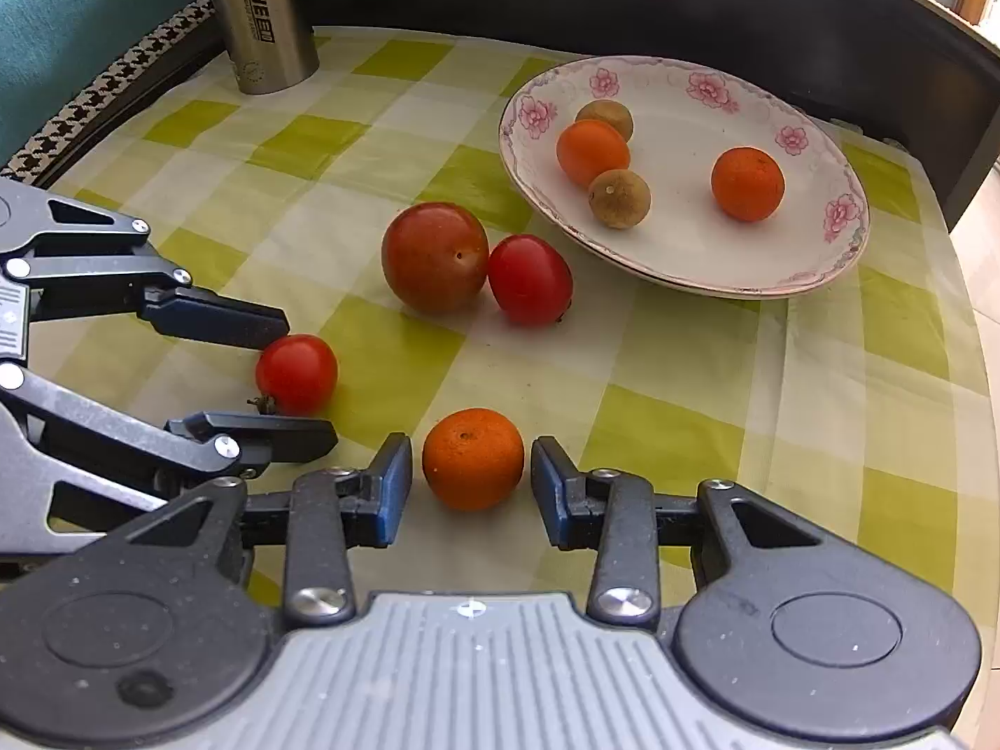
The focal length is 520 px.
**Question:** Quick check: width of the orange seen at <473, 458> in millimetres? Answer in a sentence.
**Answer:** The estimated width of the orange seen at <473, 458> is 28 mm.

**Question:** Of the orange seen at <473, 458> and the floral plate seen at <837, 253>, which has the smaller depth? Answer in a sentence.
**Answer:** The nearer to the camera, of the orange seen at <473, 458> and the floral plate seen at <837, 253>, is the orange.

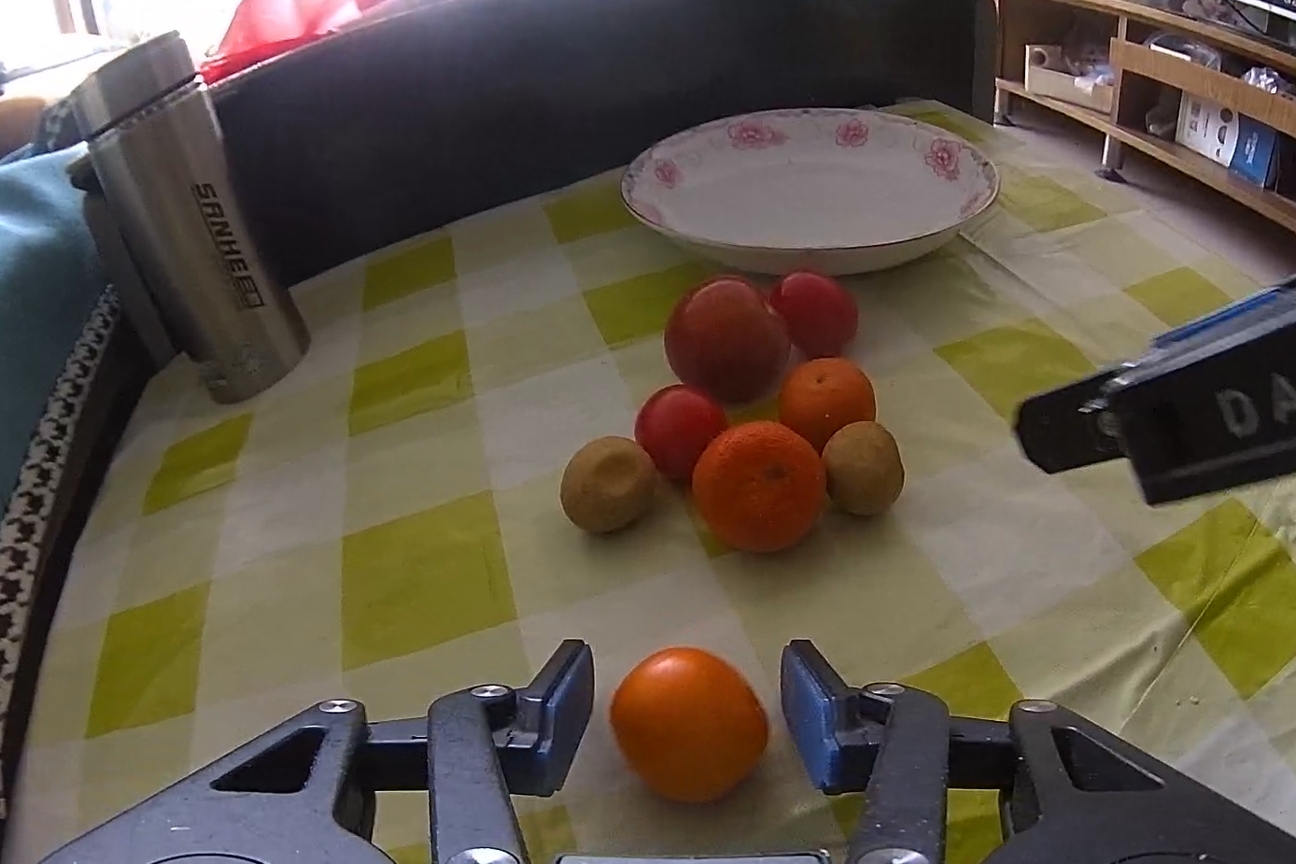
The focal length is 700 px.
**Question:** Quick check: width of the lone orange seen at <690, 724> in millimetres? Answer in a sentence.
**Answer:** The estimated width of the lone orange seen at <690, 724> is 32 mm.

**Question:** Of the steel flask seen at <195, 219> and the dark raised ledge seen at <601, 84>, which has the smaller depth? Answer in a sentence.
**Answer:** The nearer to the camera, of the steel flask seen at <195, 219> and the dark raised ledge seen at <601, 84>, is the steel flask.

